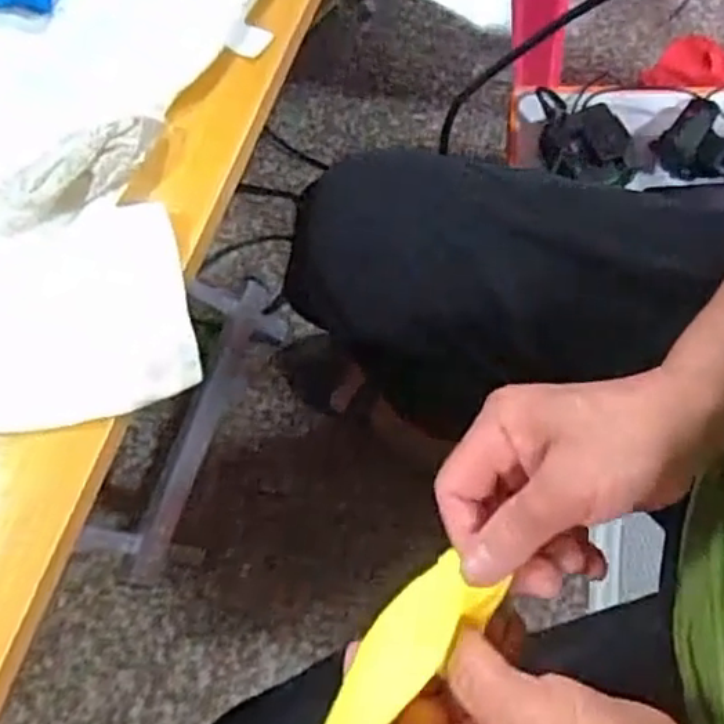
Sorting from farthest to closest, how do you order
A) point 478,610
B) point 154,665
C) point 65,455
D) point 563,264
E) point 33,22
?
point 154,665, point 563,264, point 33,22, point 65,455, point 478,610

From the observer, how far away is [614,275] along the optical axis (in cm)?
79.2

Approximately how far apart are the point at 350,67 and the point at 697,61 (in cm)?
46.6

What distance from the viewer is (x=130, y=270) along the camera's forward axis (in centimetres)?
44.1

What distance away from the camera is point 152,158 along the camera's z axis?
1.473 ft

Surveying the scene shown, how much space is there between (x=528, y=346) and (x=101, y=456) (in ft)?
1.745

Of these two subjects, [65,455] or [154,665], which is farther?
[154,665]

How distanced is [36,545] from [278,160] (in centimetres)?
68.7

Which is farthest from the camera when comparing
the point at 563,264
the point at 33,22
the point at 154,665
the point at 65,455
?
the point at 154,665

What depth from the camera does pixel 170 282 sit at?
0.435 meters

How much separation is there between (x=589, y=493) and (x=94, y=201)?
0.293 m

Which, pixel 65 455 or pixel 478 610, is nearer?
pixel 478 610

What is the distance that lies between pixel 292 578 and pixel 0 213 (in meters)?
0.520

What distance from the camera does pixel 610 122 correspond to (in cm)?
69.1

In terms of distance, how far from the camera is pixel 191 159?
0.454 m

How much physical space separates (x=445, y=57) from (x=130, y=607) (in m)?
0.699

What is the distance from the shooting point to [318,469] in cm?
92.8

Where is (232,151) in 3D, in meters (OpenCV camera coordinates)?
(-0.070, -0.122, 0.457)

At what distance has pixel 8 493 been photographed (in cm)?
42.6

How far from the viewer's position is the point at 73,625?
35.72 inches

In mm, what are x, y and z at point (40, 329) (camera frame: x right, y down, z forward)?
(-151, -26, 447)

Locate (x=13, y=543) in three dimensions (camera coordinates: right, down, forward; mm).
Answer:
(-141, 67, 421)

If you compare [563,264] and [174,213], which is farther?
[563,264]
